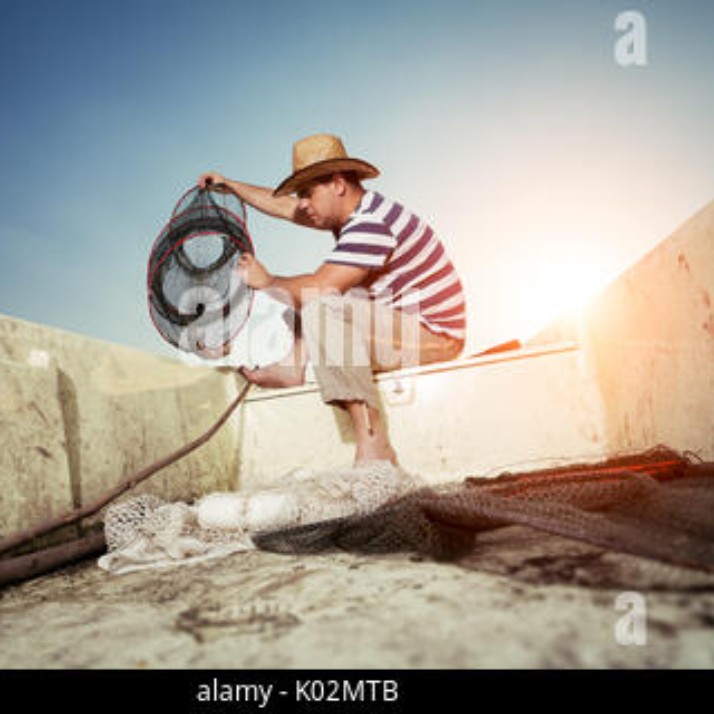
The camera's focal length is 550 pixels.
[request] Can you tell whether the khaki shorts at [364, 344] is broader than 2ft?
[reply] No
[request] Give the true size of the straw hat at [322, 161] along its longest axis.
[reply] 1.1ft
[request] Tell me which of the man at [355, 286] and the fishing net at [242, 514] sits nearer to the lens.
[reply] The fishing net
